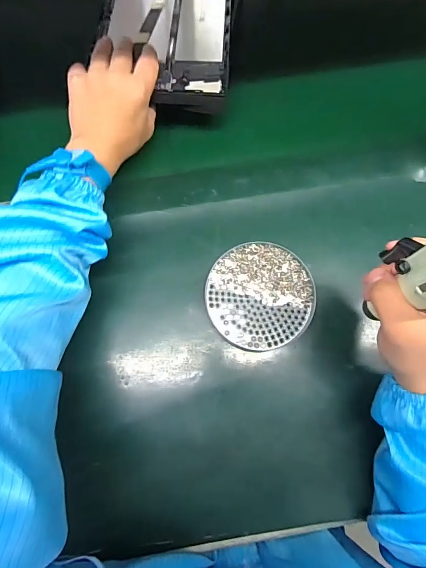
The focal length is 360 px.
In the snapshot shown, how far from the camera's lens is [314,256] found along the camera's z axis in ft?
1.33

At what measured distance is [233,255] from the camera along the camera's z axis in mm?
386

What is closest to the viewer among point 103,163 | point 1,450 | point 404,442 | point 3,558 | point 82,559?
point 3,558

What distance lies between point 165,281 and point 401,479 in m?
0.28

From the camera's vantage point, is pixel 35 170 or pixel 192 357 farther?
pixel 192 357

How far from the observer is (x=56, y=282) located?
288 millimetres

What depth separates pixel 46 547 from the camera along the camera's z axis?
0.21 m

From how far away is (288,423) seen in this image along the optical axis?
0.37 meters

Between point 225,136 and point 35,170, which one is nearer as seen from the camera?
point 35,170

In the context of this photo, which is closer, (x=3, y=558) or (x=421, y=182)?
(x=3, y=558)

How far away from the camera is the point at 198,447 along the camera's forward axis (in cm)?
36.4

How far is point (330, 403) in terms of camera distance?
0.37m

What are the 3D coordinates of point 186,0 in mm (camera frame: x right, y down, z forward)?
(-49, -517, 655)

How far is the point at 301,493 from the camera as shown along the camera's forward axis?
35.6 centimetres

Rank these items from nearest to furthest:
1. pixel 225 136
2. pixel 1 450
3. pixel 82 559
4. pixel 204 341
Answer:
pixel 1 450 → pixel 82 559 → pixel 204 341 → pixel 225 136

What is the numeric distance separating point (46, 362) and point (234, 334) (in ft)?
0.59

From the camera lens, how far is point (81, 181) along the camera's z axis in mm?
320

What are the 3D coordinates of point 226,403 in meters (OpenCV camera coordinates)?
(0.014, 0.125, 0.375)

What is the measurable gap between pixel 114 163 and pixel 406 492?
15.44 inches

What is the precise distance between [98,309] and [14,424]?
0.17 meters

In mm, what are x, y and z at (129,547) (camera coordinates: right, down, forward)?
(-76, 240, 327)

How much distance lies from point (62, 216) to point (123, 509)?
272mm

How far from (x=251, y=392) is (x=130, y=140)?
0.949ft
